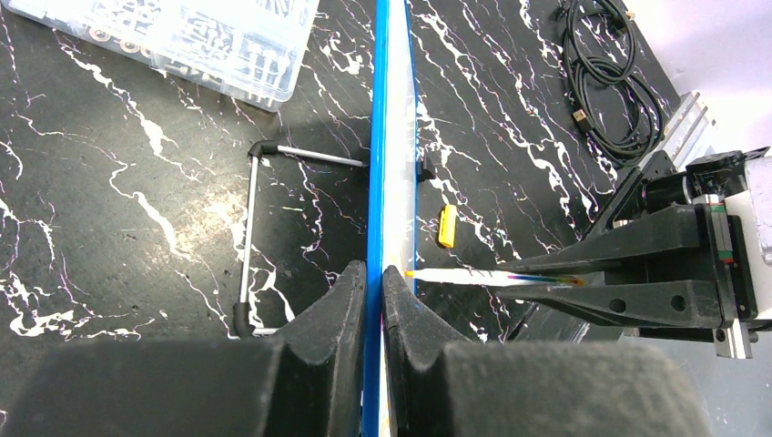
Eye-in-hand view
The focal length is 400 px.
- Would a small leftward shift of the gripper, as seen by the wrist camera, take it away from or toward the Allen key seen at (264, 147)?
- toward
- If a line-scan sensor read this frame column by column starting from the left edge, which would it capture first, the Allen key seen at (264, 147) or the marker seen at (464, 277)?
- the Allen key
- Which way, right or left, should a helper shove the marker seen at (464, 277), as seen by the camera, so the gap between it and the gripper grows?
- right
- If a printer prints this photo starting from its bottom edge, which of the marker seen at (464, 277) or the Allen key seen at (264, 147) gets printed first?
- the marker
